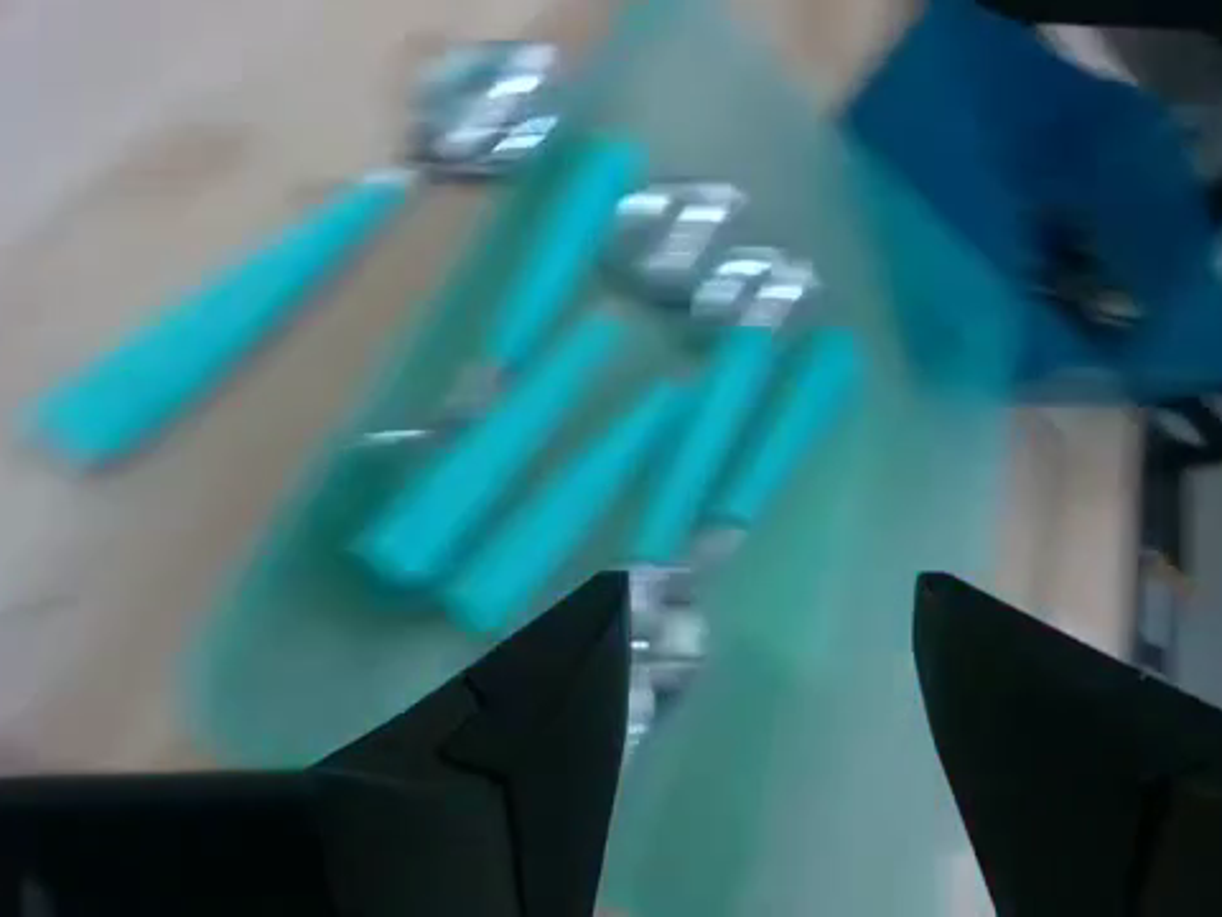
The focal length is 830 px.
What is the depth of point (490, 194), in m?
0.271
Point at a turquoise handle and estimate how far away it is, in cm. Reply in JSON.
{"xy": [110, 408], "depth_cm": 18.3}
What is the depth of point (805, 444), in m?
0.322
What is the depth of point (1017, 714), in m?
0.078
